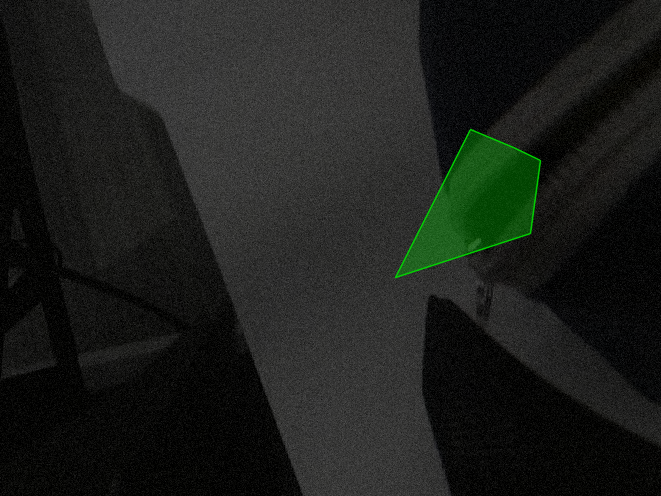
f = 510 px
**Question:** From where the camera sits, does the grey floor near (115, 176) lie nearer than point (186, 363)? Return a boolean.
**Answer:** false

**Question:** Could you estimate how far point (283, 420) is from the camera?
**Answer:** ~255 millimetres

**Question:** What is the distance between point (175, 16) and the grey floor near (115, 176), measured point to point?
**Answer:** ~1117 millimetres

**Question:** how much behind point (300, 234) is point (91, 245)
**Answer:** ~1062 millimetres

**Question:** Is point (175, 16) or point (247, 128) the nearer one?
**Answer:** point (247, 128)

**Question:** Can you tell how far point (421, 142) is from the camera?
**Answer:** ~276 millimetres

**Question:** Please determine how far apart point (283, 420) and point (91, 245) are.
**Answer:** ~1253 millimetres

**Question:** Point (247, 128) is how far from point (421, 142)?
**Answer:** ~114 millimetres

